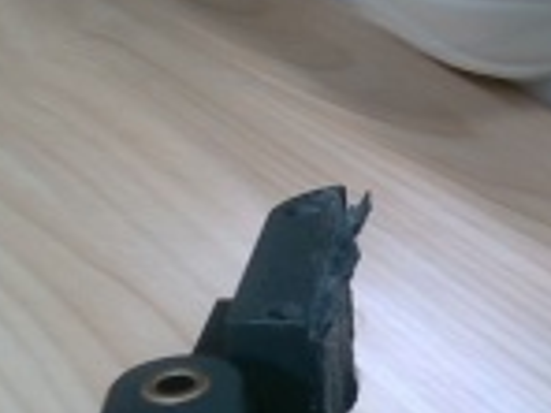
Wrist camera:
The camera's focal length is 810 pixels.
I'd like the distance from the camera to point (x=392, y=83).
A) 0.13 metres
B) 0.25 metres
B
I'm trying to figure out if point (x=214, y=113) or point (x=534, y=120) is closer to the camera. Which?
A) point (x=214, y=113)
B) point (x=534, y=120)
B
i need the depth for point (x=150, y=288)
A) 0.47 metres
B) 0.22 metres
B
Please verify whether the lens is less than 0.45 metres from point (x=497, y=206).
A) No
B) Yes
B
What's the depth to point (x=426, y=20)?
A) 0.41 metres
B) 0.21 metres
B
